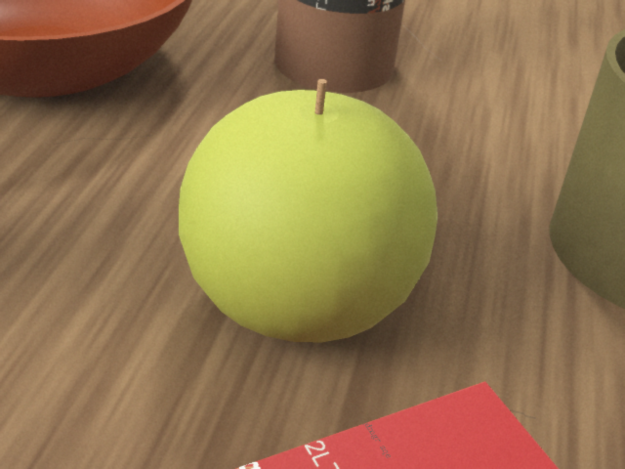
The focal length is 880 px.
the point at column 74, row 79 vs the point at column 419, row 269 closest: The point at column 419, row 269.
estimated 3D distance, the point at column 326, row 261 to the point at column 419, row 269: 35 millimeters.
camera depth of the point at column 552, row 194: 365 millimeters.
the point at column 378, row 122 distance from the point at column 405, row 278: 46 millimeters.
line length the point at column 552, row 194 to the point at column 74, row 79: 202 millimeters.
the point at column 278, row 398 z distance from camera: 265 millimeters.
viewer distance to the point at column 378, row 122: 258 millimeters.
